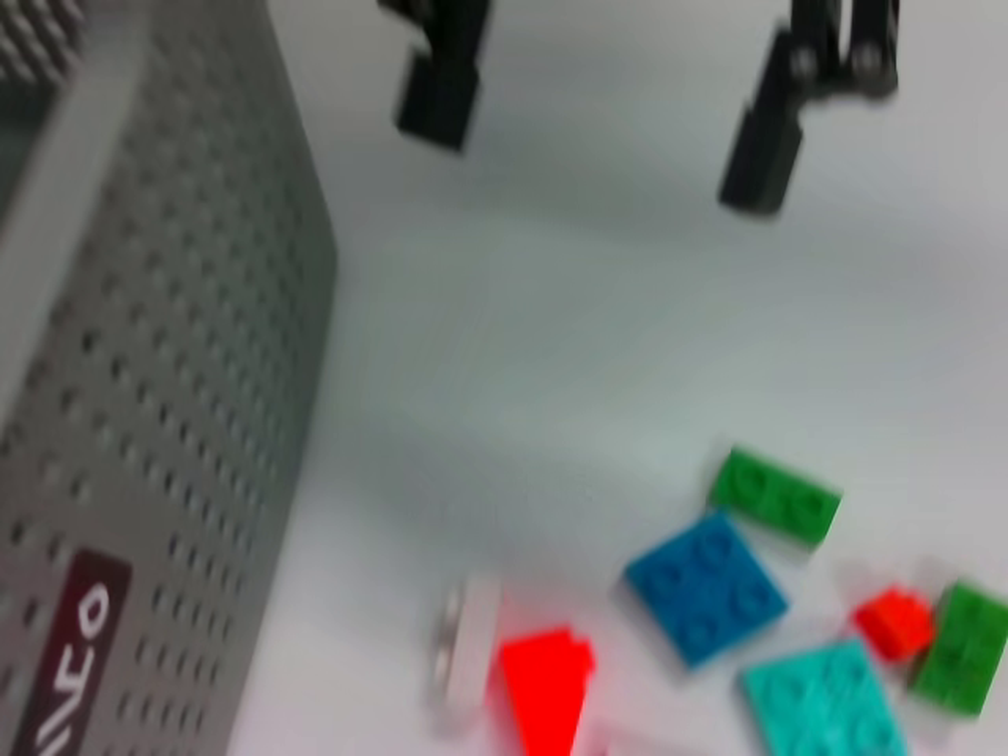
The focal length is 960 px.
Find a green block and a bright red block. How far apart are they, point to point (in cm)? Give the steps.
Green block: at (772, 493), depth: about 25.7 cm
Bright red block: at (544, 687), depth: about 23.5 cm
Gap in the image plane: about 7.6 cm
Depth gap = 25.7 - 23.5 = 2.2 cm
Straight-line distance = sqrt(gap in the image plane^2 + depth gap^2) = sqrt(7.6^2 + 2.2^2) = 7.9 cm
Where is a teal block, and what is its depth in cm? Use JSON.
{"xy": [819, 703], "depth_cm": 23.5}
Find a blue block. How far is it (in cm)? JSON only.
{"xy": [707, 588], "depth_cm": 24.7}
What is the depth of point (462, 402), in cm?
28.0
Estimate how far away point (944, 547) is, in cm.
25.8
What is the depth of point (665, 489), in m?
0.268
